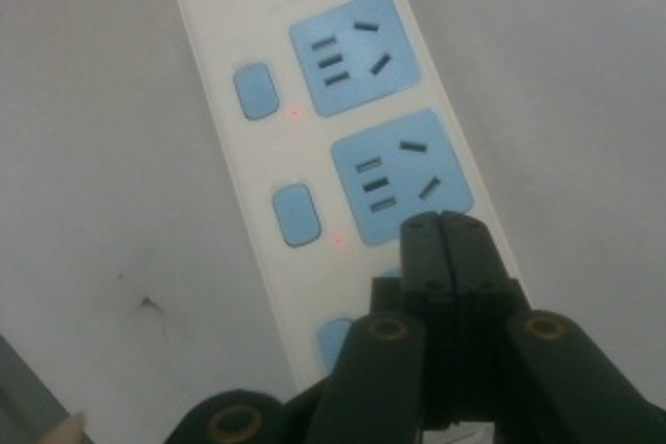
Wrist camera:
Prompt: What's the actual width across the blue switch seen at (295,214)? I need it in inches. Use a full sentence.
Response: A grasp on the blue switch seen at (295,214) requires a jaw opening of about 0.5 in.

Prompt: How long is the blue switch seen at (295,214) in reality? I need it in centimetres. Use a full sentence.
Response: In the real world, the longest dimension of the blue switch seen at (295,214) is about 1.8 cm.

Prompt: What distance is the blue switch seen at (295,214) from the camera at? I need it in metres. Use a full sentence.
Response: Along the camera's viewing axis, the blue switch seen at (295,214) is 0.139 m out.

